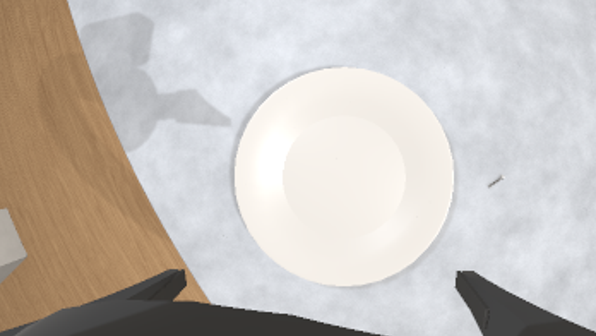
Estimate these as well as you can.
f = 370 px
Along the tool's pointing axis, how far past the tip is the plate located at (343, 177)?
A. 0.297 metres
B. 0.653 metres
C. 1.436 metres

A

